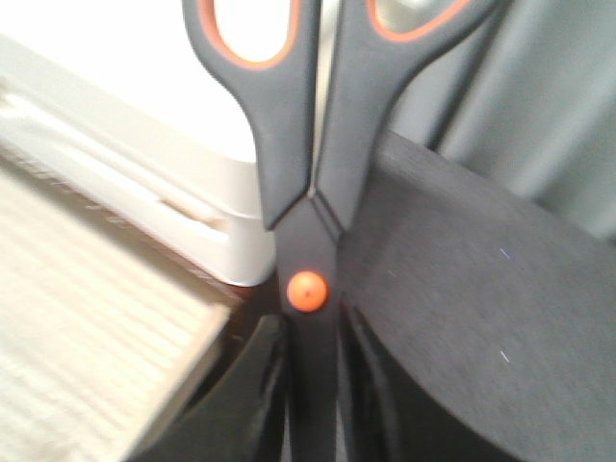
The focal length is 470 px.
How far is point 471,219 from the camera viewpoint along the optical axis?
2.054 feet

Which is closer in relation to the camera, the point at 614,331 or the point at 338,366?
the point at 338,366

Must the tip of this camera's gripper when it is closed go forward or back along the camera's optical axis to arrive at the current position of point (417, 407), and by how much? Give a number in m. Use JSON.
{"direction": "back", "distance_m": 0.043}

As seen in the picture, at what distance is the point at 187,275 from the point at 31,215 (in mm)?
130

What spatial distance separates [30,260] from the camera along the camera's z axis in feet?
1.133

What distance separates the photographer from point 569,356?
1.754 feet

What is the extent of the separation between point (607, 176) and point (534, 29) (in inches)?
8.22

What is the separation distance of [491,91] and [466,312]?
270 mm

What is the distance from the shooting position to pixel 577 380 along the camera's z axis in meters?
0.518

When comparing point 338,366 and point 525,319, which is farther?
point 525,319

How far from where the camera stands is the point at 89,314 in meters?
0.332

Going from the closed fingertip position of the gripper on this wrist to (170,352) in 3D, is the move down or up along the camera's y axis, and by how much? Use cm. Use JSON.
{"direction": "down", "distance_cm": 5.9}

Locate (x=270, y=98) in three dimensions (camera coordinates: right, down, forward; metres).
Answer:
(-0.008, -0.027, 0.106)

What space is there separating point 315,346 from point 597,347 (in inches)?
22.29

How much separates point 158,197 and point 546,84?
48.3 cm

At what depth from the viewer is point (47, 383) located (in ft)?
0.992

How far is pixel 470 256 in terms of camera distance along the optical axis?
590 mm

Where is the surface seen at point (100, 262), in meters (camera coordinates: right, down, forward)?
(-0.152, 0.032, 0.354)

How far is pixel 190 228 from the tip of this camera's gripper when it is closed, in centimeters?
14.8

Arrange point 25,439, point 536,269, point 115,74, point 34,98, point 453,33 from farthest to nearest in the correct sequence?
point 536,269, point 25,439, point 34,98, point 115,74, point 453,33

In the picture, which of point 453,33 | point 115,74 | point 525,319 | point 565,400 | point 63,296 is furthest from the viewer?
point 525,319

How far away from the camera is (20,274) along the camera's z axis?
0.338 metres

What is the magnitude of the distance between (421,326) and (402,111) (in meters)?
0.312

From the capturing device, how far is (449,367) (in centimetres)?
49.5

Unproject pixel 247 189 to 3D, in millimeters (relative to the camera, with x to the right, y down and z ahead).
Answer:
(-25, -13, 206)

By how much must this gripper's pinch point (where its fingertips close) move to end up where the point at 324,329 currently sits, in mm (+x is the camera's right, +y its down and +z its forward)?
(2, -7, -8)
